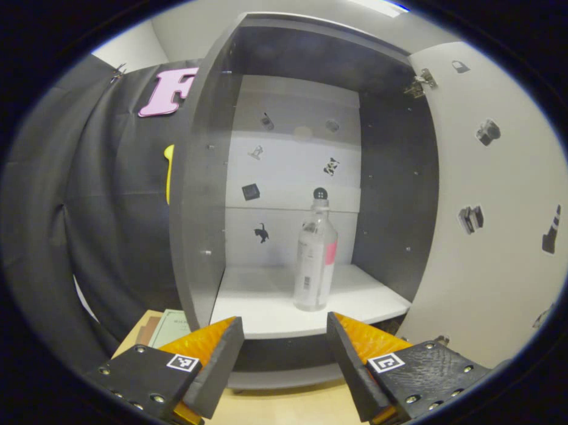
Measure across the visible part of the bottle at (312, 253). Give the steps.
Physical size: about 6.0 cm
Endpoints: (298, 252), (335, 256)
Size in pixels = sqrt((335 - 298)^2 + (256 - 252)^2) = 37 px
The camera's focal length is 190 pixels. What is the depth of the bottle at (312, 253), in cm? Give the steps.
Distance = focal length * physical size / size in pixels = 190 * 6.0 / 37 = 30.8 cm
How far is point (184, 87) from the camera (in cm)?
57.6
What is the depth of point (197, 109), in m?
0.156
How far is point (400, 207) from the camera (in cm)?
36.7
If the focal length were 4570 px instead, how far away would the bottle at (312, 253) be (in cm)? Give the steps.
Distance = focal length * physical size / size in pixels = 4570 * 6.0 / 37 = 741.1 cm
